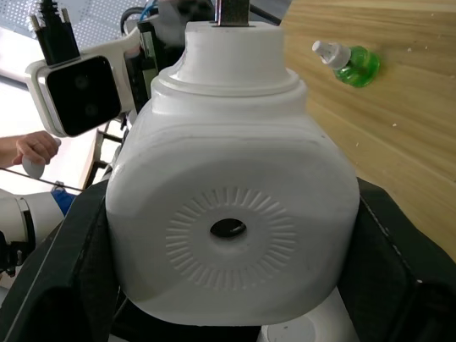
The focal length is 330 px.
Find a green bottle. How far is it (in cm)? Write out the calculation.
Position in the image: (355, 65)
Edges: (336, 76), (351, 46)
Size in the image = sqrt((351 - 336)**2 + (76 - 46)**2) = 34 px
True size ~ 3.9 cm
Distance = focal length * true size / size in the image = 330 * 3.9 / 34 = 37.9 cm
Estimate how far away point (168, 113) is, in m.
0.075
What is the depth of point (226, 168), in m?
0.068
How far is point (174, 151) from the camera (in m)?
0.067
